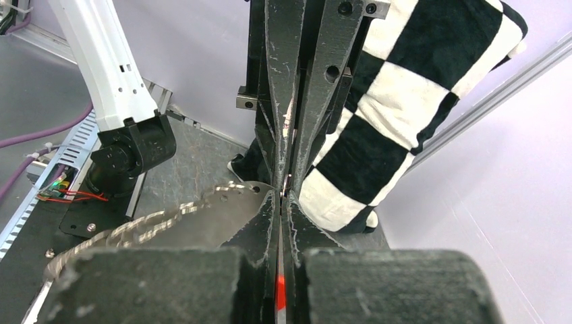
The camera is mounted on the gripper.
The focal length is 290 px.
Q: Depth ordering question: the surface at <350, 229> in front of the surface at <118, 161> relative to the camera? (Y/N)
A: N.
Q: Depth ordering question: the surface at <466, 133> in front of the surface at <144, 51> relative to the camera? (Y/N)
A: N.
Q: Depth ordering question: the surface at <99, 176> in front of the surface at <508, 298> relative to the camera? (Y/N)
A: Y.
Q: The surface at <517, 45> is how far from the surface at <144, 51>? Roughly is fine. Spell it out.
A: Seventy-six centimetres.
Q: How long would a straight line from the surface at <118, 161> to the surface at <350, 229> be? Roughly is fine. Spell it out.
A: Fifty-four centimetres.
Q: Camera-to-surface at <517, 45> range? Roughly is fine. Spell it out.
A: Fifty-six centimetres.
